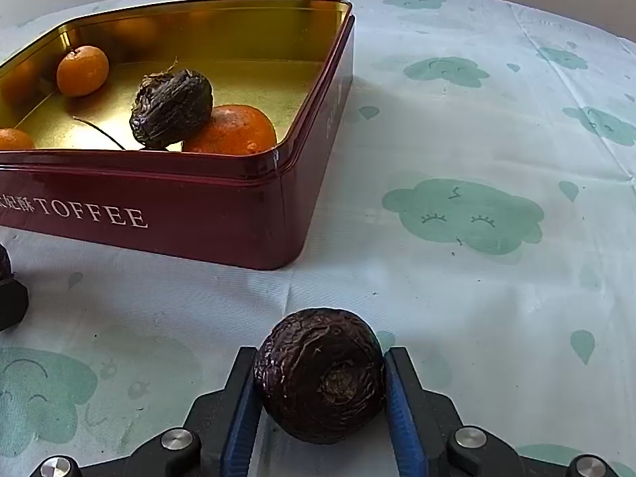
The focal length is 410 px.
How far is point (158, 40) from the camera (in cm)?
26.5
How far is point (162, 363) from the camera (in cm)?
12.9
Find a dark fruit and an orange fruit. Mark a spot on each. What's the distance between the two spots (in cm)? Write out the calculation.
Dark fruit: at (318, 368), depth: about 10.4 cm
Orange fruit: at (83, 70), depth: about 23.6 cm
Gap in the image plane: about 23.2 cm
Depth gap = 23.6 - 10.4 = 13.2 cm
Distance = sqrt(gap in the image plane^2 + depth gap^2) = sqrt(23.2^2 + 13.2^2) = 26.7 cm
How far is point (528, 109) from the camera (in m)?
0.234
